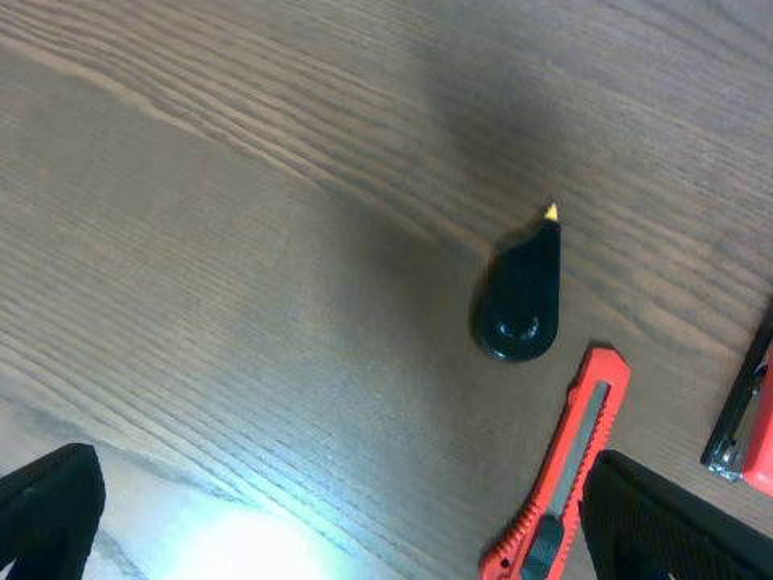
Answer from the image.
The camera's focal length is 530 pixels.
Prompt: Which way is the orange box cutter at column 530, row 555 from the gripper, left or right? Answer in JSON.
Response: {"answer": "right"}

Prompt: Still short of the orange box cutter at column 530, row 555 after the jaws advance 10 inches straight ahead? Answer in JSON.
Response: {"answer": false}

